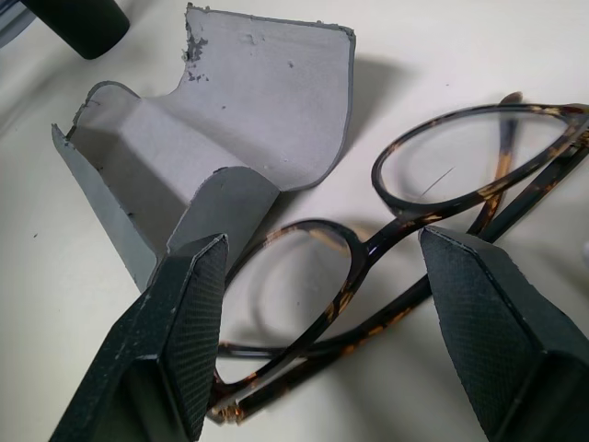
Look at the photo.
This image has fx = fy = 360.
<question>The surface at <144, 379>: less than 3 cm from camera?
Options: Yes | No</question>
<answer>No</answer>
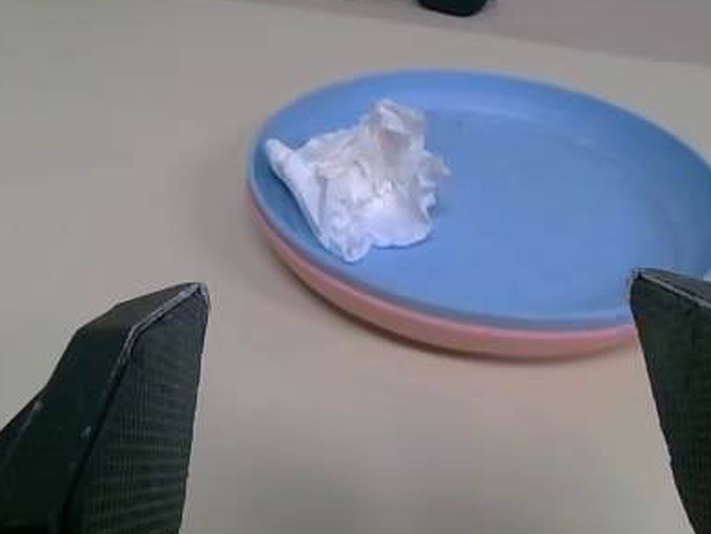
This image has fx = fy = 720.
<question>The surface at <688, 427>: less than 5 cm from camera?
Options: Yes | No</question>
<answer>No</answer>
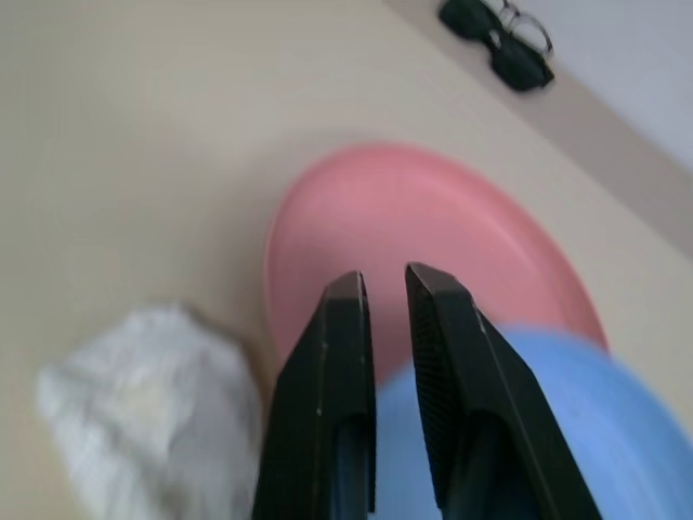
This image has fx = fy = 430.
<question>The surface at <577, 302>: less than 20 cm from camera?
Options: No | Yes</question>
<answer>No</answer>
